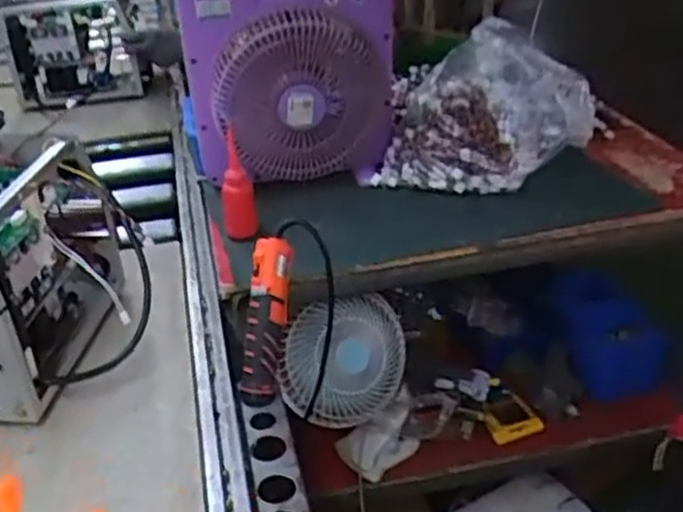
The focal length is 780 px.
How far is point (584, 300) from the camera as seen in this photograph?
4.805ft

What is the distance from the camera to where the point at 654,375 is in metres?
1.497

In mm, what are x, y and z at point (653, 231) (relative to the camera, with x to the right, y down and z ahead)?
(436, -35, 1115)

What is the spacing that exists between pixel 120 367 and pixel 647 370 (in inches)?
39.71

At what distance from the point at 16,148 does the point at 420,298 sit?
881 mm

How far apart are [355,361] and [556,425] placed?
0.404m

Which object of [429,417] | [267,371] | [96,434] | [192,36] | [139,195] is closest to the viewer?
[96,434]

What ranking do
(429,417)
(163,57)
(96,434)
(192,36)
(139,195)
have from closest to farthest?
(96,434)
(192,36)
(429,417)
(139,195)
(163,57)

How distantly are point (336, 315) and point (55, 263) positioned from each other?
16.29 inches

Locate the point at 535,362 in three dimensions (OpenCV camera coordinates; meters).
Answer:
(0.379, 0.208, 1.547)

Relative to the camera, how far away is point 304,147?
1223mm

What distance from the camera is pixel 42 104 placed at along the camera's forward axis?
1865 millimetres

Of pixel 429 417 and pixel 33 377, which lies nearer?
pixel 33 377

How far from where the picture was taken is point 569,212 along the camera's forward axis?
1196mm

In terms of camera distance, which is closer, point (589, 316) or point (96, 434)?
point (96, 434)

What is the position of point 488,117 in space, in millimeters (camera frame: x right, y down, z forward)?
(226, -213, 1209)

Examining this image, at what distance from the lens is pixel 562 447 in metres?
1.330

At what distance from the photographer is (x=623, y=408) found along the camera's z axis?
1.411 metres

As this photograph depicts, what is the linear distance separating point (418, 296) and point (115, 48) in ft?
3.192

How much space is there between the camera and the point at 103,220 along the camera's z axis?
105.4cm

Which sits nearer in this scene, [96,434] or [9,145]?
[96,434]

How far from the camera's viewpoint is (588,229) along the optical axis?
1.093 meters

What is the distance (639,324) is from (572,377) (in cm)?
18.7
